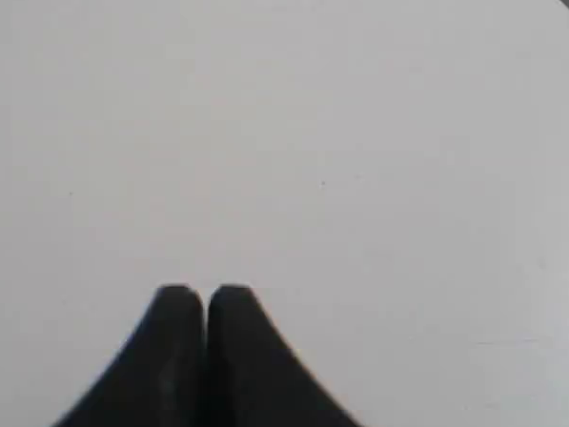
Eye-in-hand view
<question>Distance of pixel column 55, row 279 from the lens (centimeters)?</question>
<answer>38.1</answer>
<question>Tell me how far into the scene pixel column 483, row 60 sits, measured from the camera. I need it in centimeters.</question>
<answer>60.0</answer>
<question>Depth reading at pixel column 533, row 79 (centimeters)?</question>
<answer>58.4</answer>
<question>From the camera, how far is pixel column 413, row 395 (centimeters)?</question>
<answer>35.2</answer>
<question>the depth at pixel column 295, row 66 (centimeters)?</question>
<answer>56.7</answer>
<question>Please tell me the depth of pixel column 178, row 61 as seen from the camera. I need it in centimeters.</question>
<answer>56.0</answer>
